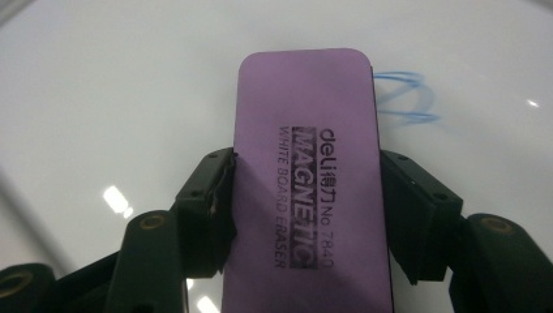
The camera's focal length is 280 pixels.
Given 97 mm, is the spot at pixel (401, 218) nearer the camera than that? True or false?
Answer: true
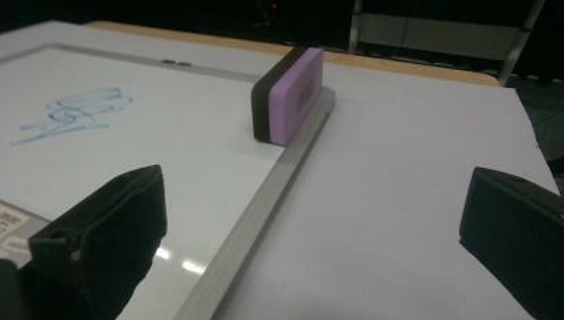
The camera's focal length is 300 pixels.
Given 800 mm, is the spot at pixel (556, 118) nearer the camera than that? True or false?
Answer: false
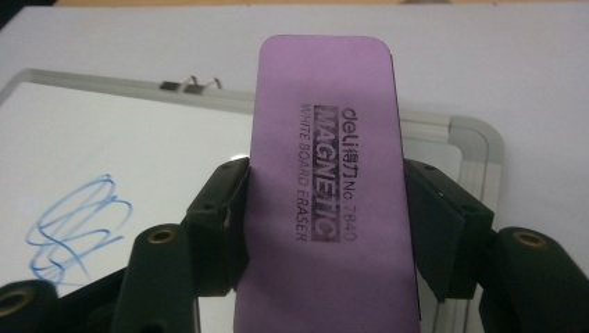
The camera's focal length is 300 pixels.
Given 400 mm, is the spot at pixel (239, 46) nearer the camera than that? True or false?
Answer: true
